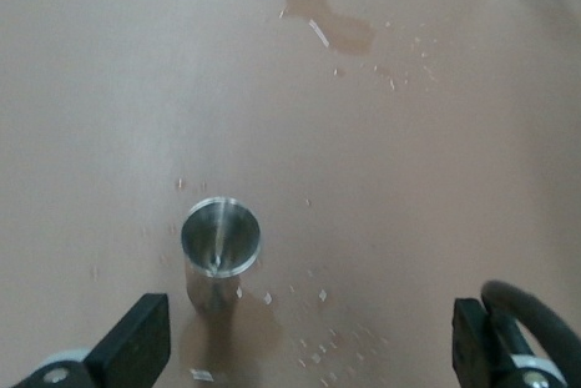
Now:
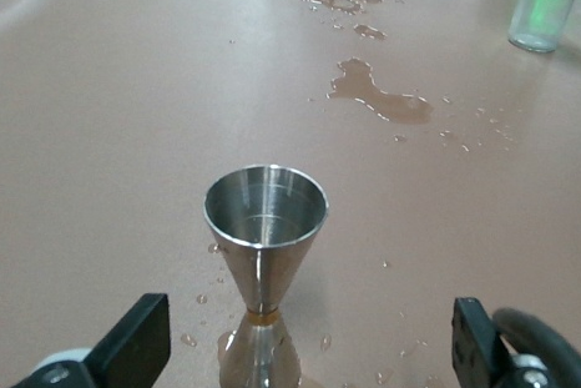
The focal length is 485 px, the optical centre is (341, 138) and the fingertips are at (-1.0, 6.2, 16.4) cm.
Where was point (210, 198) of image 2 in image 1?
[182, 236]
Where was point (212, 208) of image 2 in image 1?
[184, 242]
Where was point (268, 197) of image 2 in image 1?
[223, 225]
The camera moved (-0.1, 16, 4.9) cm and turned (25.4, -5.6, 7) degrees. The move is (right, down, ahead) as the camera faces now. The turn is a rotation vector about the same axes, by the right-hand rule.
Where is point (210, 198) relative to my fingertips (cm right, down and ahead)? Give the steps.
In image 1: (182, 236)
Lens distortion: small
Without the rotation = (182, 236) rotated by (-25.4, 5.6, -7) degrees = (234, 515)
Disparity in y = 515 − 198 = 317 px
Pixels from centre = 515 − 138 = 377 px
Depth = (focal length × move down − pixels from centre × move ahead) ÷ disparity = (485 × 16 − 377 × 4.9) ÷ 317 = (7760 − 1847.3) ÷ 317 = 5912.7 ÷ 317 = 18.7 cm
Right of the camera = (x − centre x) × depth ÷ focal length = (210 − 341) × 18.7 ÷ 485 = -5.1 cm
Down from the camera = (y − centre y) × depth ÷ focal length = (198 − 138) × 18.7 ÷ 485 = 2.3 cm
From the fingertips = (right, down, depth) − fingertips = (-5.1, 2.3, 18.7) − (-1.0, 6.2, 16.4) = (-4.1, -3.9, 2.3) cm
Would the fingertips close on that exact spot? no
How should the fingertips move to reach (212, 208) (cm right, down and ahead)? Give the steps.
In image 1: (184, 242)
Lens distortion: small
Without the rotation = (184, 242) rotated by (-25.4, 5.6, -7) degrees = (237, 524)
Disparity in y = 524 − 208 = 316 px
Pixels from centre = 524 − 138 = 386 px
Depth = (focal length × move down − pixels from centre × move ahead) ÷ disparity = (485 × 16 − 386 × 4.9) ÷ 316 = (7760 − 1891.4) ÷ 316 = 5868.6 ÷ 316 = 18.6 cm
Right of the camera = (x − centre x) × depth ÷ focal length = (212 − 341) × 18.6 ÷ 485 = -4.9 cm
Down from the camera = (y − centre y) × depth ÷ focal length = (208 − 138) × 18.6 ÷ 485 = 2.7 cm
From the fingertips = (right, down, depth) − fingertips = (-4.9, 2.7, 18.6) − (-1.0, 6.2, 16.4) = (-3.9, -3.5, 2.2) cm
Would the fingertips close on that exact spot? no
